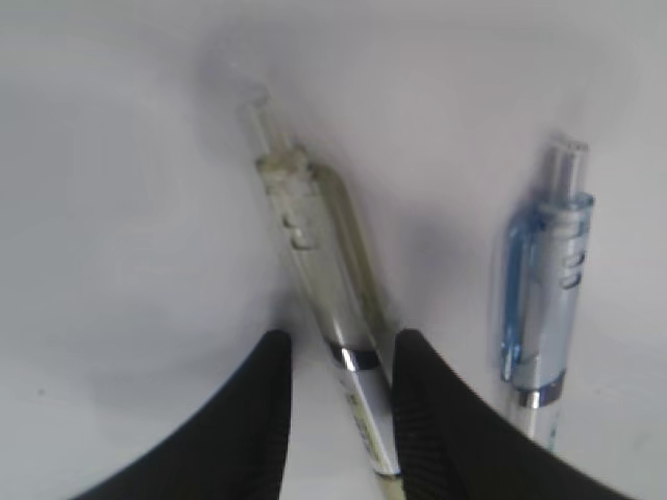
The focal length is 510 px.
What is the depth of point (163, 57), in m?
0.10
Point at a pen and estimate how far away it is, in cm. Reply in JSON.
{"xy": [547, 239], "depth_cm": 11.3}
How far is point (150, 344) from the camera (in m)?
0.12
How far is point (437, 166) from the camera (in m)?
0.11
